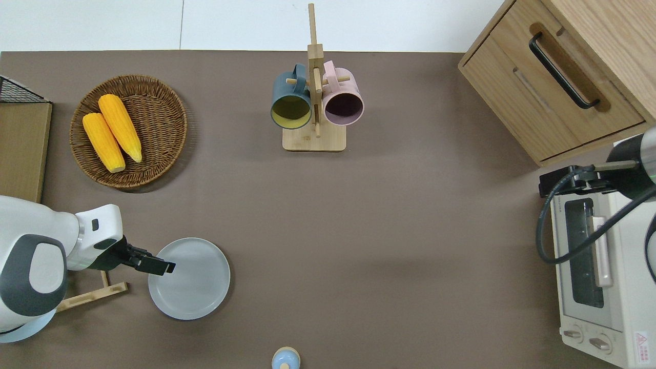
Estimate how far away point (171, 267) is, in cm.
72.7
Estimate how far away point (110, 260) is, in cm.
62.3
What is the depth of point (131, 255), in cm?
65.8
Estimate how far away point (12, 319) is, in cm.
44.9
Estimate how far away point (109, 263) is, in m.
0.625
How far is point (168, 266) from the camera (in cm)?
71.6
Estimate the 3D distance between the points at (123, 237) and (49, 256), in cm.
16.3
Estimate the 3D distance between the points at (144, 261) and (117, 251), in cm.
4.8
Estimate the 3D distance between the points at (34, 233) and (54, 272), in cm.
6.4
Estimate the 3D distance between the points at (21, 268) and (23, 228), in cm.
6.4
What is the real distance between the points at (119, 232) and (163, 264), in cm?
13.4
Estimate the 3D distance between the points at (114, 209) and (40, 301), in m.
0.172
